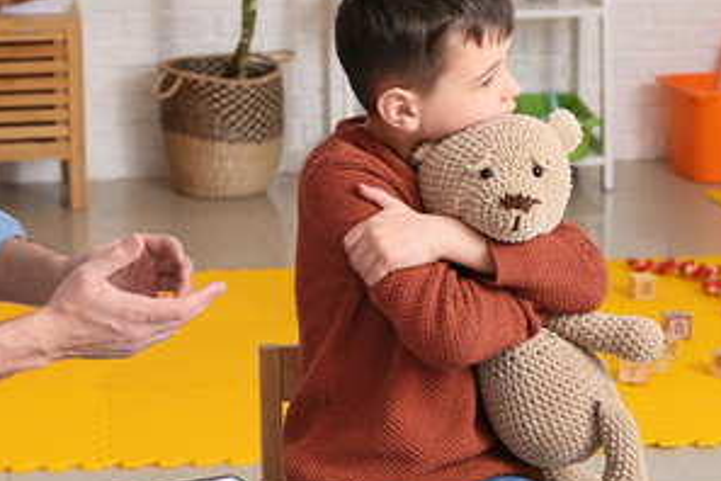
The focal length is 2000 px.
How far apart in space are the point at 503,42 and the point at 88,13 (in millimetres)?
3159

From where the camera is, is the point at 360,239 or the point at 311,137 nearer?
the point at 360,239

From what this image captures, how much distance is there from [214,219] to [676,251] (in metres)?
1.09

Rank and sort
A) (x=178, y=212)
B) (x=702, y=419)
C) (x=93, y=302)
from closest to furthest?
(x=93, y=302), (x=702, y=419), (x=178, y=212)

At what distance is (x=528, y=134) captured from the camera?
6.58ft

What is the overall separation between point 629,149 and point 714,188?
0.40 meters

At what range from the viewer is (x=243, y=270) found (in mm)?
4326

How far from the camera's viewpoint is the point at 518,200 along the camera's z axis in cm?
199

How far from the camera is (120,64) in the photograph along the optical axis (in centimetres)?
516

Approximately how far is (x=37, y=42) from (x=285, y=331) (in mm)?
1244

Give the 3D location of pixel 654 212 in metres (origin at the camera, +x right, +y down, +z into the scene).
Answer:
(0.71, -0.07, 4.86)

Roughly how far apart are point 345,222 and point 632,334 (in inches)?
12.7

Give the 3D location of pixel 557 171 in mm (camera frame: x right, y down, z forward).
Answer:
(197, -69, 2016)

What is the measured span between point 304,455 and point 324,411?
0.16 ft

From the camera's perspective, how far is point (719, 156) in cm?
513

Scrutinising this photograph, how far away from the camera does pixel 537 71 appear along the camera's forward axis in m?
5.35

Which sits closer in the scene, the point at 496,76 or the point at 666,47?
the point at 496,76

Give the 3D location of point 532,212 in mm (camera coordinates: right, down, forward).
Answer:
(170, -28, 1988)

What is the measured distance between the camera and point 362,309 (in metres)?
2.07

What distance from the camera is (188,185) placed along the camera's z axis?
5.00 m

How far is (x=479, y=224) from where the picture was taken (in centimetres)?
201

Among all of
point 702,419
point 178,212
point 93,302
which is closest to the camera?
point 93,302

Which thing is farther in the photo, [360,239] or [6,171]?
[6,171]
